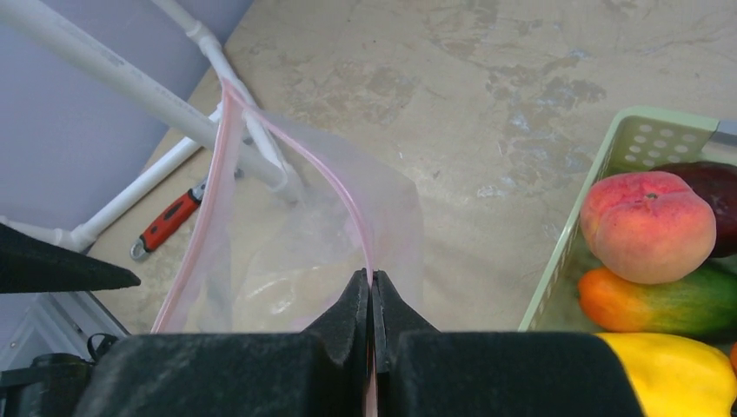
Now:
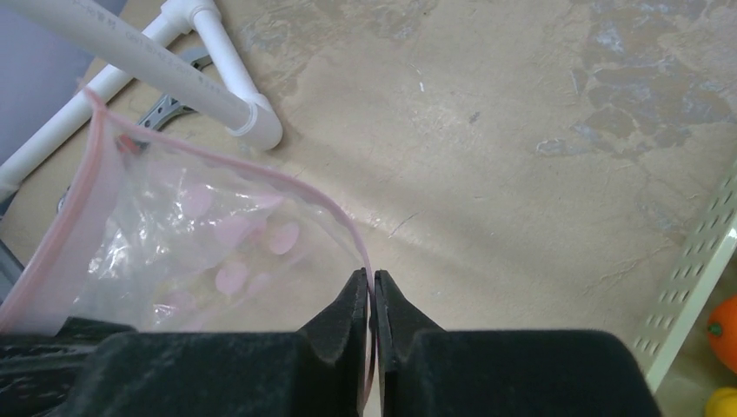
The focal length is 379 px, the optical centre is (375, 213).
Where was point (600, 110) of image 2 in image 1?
[517, 167]
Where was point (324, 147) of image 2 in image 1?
[334, 198]
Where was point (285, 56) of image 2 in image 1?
[305, 137]
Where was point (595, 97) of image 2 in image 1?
[513, 158]
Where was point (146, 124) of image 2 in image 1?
[202, 187]
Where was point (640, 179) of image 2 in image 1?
[543, 209]
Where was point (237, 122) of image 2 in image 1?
[275, 182]
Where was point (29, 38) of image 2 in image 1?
[118, 129]
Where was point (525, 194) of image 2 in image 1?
[471, 223]
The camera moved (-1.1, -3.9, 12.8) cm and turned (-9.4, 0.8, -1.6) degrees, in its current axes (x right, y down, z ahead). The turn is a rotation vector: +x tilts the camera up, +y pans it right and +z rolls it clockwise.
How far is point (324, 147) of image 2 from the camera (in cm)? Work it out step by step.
Same point in image 1: (334, 198)
Lens distortion: small
With the camera's turn undone = (334, 198) rotated by (9.4, -0.8, 1.6) degrees = (329, 133)
Parallax in y = 133 - 147 = -14 px
Pixels from centre = 133 - 213 = -80 px
Depth = (focal length × move down - pixels from centre × move ahead) / parallax = (379 × (-3.9) - (-80) × 12.8) / (-14) = (-1478.1 - (-1024)) / (-14) = -454.1 / (-14) = 32.4 cm
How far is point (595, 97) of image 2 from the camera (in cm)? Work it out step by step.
Same point in image 1: (513, 158)
Lens distortion: small
With the camera's turn undone = (513, 158) rotated by (9.4, -0.8, 1.6) degrees = (514, 97)
Parallax in x = 514 - 595 = -81 px
Pixels from centre = 514 - 375 = 139 px
Depth = (focal length × move right - pixels from centre × move ahead) / parallax = (379 × (-1.1) - 139 × 12.8) / (-81) = (-416.9 - 1779.2) / (-81) = -2196.1 / (-81) = 27.1 cm
